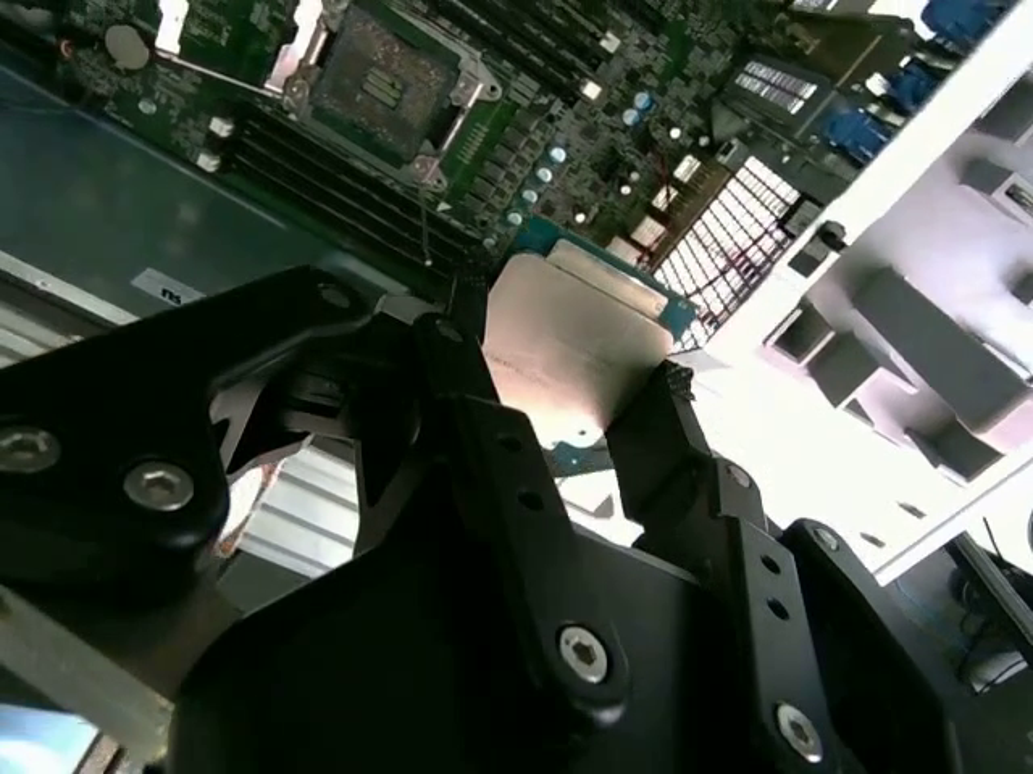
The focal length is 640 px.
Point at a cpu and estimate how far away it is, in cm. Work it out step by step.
Pixel: (564, 331)
Endpoints: (490, 294), (638, 386)
Size in the image = sqrt((638 - 490)^2 + (386 - 294)^2) = 174 px
Physical size: about 4.0 cm
Depth = focal length * physical size / size in the image = 640 * 4.0 / 174 = 14.7 cm
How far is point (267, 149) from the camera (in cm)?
33.5
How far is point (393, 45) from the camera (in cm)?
31.0
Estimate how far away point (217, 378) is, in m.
0.079
